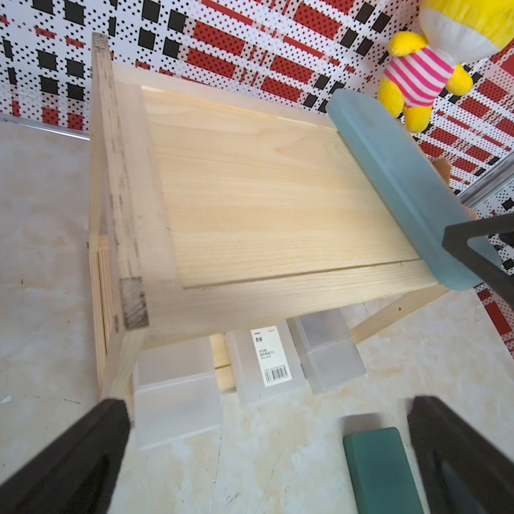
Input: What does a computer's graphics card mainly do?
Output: It processes and renders the images shown on the screen.
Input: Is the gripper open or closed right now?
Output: The gripper is open.
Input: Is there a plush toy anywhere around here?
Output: Yes, there is a yellow plush toy at the top right.
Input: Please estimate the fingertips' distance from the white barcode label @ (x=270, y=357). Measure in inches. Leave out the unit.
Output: 9.5
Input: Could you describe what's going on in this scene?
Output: A pale wooden stand sits on a light, marble-patterned surface, with a long blue-grey case resting on top and translucent plastic boxes underneath. A yellow plush toy in a pink striped top lies on a red, black and white checked cloth behind it. A dark green object is on the surface near the front, between the dark gripper fingers.
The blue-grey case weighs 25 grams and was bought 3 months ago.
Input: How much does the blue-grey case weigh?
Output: 25 grams
